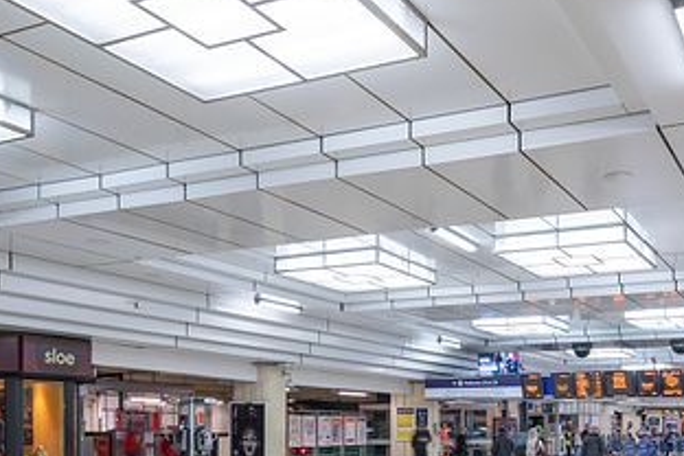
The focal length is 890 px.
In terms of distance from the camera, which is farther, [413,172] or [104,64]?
[413,172]

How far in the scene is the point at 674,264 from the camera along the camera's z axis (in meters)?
10.8

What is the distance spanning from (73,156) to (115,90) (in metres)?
1.79

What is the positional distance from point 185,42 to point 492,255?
254 inches

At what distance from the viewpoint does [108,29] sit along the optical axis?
5149 millimetres

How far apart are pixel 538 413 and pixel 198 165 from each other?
28.1 metres

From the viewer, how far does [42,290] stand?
500 inches

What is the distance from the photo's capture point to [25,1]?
15.9ft

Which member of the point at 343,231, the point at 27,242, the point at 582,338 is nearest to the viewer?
the point at 343,231

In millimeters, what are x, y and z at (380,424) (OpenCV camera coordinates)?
(1270, 6411, 29079)

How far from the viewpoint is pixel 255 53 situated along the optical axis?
532 cm

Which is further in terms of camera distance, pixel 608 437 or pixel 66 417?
pixel 608 437

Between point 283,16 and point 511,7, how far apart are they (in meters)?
1.17

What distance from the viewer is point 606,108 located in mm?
5740

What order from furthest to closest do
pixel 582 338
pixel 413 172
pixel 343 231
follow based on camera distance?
pixel 582 338, pixel 343 231, pixel 413 172

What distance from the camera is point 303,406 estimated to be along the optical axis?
3149 cm

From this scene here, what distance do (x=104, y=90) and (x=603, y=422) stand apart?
34187 millimetres

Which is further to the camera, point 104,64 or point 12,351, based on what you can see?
point 12,351

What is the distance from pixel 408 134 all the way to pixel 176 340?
9.85 meters

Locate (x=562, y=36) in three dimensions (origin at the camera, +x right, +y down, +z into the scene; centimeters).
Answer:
(124, -108, 500)

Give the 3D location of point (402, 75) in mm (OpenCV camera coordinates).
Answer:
(391, -937, 5665)

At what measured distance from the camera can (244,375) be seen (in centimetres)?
1845

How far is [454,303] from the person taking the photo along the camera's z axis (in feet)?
48.0
